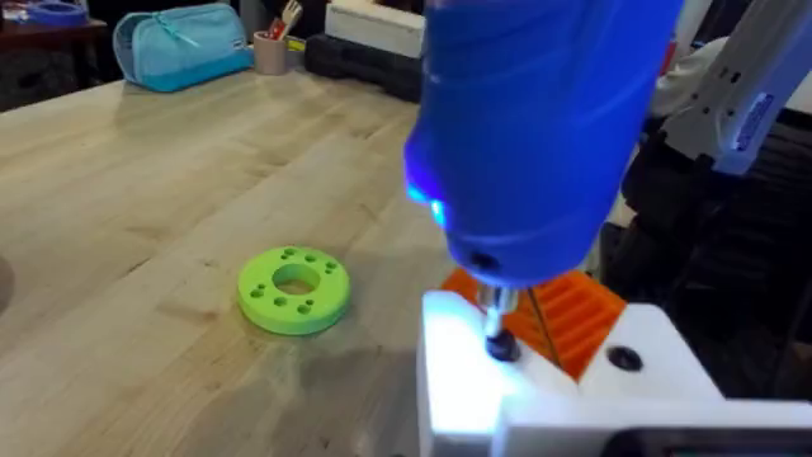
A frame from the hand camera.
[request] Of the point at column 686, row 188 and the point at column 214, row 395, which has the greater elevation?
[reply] It's the point at column 686, row 188.
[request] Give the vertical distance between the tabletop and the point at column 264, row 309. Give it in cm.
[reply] Its height is 1.9 centimetres.
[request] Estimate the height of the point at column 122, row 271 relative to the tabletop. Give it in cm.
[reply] It's 0.0 centimetres up.
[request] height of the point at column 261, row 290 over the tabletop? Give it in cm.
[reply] Its height is 1.8 centimetres.
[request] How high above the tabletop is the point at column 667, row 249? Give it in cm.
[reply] Its height is 7.0 centimetres.
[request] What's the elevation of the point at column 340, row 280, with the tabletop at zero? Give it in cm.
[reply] Its height is 2.0 centimetres.
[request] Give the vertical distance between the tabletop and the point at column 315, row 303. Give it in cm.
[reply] Its height is 2.0 centimetres.
